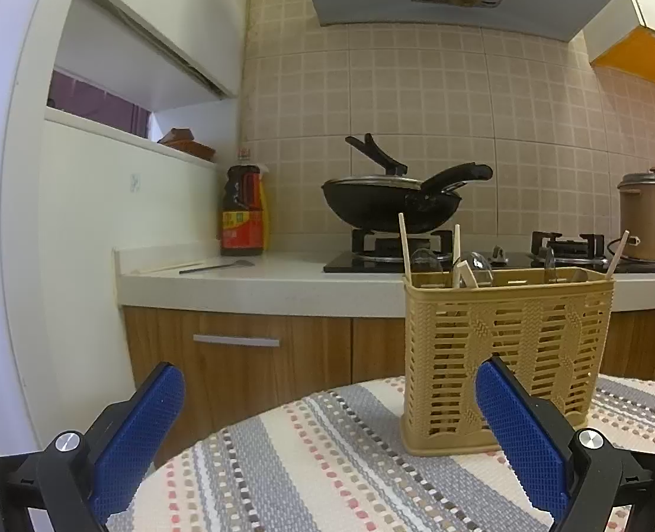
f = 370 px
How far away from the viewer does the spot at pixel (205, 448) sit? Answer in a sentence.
The spot at pixel (205, 448) appears at a camera distance of 27.7 cm.
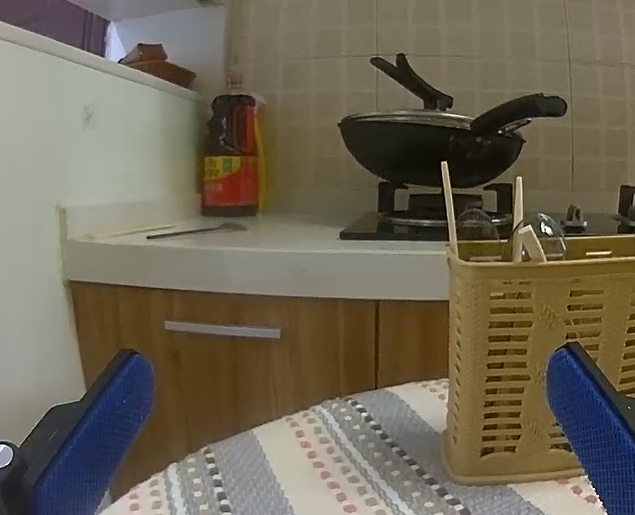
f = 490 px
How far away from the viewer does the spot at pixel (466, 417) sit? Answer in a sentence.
The spot at pixel (466, 417) appears at a camera distance of 27.1 cm.
